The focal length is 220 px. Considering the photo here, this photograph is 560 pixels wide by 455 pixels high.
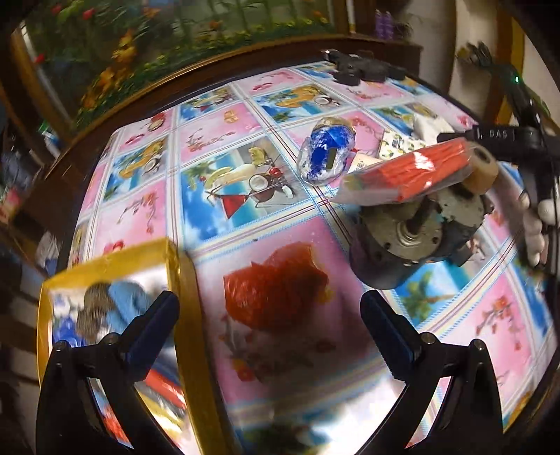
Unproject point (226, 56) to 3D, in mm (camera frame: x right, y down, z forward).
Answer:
(-223, -896, 834)

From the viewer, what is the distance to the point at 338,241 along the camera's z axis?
173 mm

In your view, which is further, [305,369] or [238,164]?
[238,164]

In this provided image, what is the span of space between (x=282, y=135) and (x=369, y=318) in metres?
0.243

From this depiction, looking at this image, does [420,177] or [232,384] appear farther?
[232,384]

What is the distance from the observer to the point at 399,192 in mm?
76

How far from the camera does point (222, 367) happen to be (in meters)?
0.135

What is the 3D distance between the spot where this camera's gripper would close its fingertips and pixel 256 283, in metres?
0.039

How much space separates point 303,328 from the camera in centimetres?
14.2

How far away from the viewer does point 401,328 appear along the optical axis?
2.79 inches

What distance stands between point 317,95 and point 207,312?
37.1 cm

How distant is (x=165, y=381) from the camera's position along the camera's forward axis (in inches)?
4.33

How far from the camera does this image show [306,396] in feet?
0.377

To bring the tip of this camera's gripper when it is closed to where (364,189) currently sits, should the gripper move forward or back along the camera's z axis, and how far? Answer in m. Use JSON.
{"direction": "back", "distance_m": 0.037}

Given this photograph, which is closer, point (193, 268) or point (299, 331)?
point (299, 331)

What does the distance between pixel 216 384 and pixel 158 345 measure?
0.078m

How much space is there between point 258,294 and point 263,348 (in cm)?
4.2

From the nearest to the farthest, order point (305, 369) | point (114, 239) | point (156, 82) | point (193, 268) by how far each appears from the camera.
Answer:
point (305, 369) → point (193, 268) → point (114, 239) → point (156, 82)

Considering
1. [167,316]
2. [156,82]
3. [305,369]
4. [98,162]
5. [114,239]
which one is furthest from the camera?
[156,82]

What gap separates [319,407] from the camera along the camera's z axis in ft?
0.355

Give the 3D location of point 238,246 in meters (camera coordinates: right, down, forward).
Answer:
(-0.028, 0.014, 0.189)

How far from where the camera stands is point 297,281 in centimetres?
16.2

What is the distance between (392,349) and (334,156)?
17.0 centimetres

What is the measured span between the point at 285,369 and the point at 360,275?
8.7 cm

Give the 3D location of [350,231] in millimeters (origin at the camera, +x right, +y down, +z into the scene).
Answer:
(69, 1, 176)

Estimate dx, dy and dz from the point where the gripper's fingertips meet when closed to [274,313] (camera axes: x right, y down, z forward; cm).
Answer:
(0.4, 2.6, 2.2)

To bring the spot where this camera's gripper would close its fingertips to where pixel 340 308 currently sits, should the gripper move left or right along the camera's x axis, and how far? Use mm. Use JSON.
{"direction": "right", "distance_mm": 51}
